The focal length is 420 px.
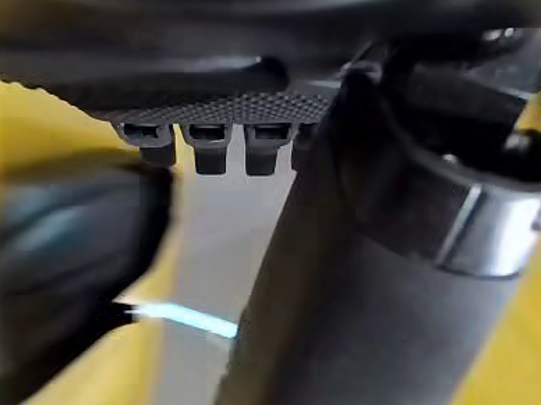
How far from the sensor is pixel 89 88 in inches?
2.65

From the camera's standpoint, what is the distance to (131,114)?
0.276 ft

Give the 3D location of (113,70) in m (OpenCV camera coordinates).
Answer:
(-0.023, -0.019, 0.060)

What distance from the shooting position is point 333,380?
6.5 cm

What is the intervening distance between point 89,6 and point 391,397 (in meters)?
0.07

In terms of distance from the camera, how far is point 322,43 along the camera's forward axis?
5.5cm

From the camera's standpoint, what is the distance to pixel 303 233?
63 millimetres

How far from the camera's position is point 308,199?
0.06 metres

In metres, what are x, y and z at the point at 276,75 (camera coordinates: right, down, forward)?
(0.001, -0.019, 0.063)

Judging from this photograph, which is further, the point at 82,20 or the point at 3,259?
the point at 3,259

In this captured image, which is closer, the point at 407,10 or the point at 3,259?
the point at 407,10

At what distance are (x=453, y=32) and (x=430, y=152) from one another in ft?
0.05

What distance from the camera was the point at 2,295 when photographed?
19.8 cm

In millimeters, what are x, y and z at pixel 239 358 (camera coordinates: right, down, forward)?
(-6, 29, 79)

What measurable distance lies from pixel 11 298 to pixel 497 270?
0.22m

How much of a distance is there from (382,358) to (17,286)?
0.20m

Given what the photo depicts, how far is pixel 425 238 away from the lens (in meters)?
0.05

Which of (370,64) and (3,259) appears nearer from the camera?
(370,64)

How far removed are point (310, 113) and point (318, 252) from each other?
0.100 ft

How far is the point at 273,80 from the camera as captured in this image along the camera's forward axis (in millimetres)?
64
